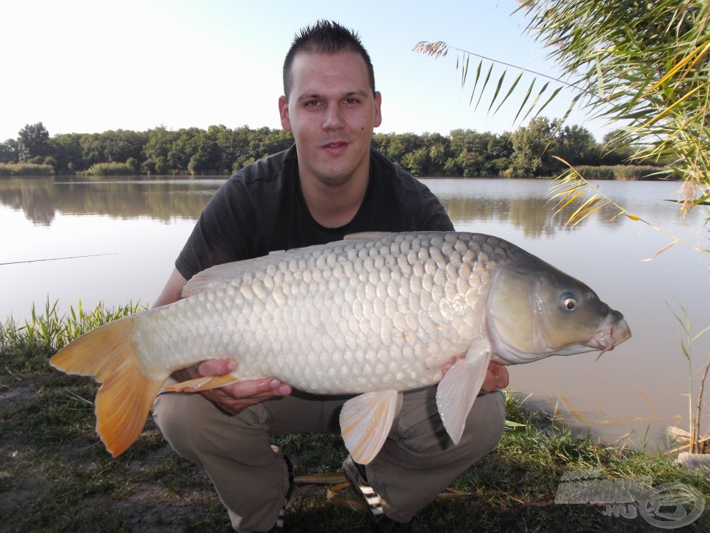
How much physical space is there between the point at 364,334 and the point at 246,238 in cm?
66

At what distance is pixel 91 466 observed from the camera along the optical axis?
1.58 meters

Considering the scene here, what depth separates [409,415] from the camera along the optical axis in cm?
143

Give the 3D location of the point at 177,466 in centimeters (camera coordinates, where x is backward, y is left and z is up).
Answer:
(-162, 58, -65)

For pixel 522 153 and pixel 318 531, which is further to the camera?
pixel 522 153

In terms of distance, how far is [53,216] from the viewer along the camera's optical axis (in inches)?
378

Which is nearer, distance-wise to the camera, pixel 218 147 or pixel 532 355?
pixel 532 355

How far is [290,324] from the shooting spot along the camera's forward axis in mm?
1104

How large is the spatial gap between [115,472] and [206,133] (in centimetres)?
3204

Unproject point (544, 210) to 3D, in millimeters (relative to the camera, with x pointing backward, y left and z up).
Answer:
(-10148, -3888, 1144)

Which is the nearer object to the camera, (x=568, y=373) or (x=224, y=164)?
(x=568, y=373)

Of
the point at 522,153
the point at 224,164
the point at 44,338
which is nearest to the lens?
the point at 44,338

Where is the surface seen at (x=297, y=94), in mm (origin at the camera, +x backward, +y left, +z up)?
(-1532, 179, 531)

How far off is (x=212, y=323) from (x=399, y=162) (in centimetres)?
2304

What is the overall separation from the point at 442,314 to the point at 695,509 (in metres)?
1.01

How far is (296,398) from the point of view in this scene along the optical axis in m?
1.47

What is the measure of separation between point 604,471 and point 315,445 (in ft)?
3.19

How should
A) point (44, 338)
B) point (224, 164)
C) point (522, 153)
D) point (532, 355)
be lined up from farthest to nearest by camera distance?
point (224, 164)
point (522, 153)
point (44, 338)
point (532, 355)

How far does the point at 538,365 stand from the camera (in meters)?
2.98

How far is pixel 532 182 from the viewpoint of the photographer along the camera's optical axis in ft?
66.3

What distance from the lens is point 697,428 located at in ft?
6.31

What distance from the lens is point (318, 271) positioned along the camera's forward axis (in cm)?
111

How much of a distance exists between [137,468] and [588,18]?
273 cm
